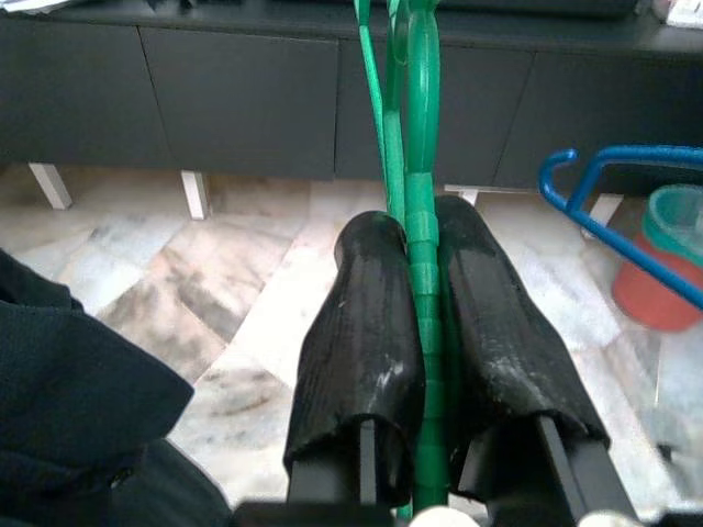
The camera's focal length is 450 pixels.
- Which of the two, the spot at <267, 82> or the spot at <101, 293>, is further from the camera?
- the spot at <101, 293>
- For the spot at <253, 216> and the spot at <292, 133>, whose distance to the camera is larger?
- the spot at <253, 216>
- Along the viewing direction, how far away is the spot at <169, 224> in inches?
- approx. 47.6 inches
- how far away is the spot at <243, 493> from the camera in this shot
Measure in inches.
- approx. 29.4 inches
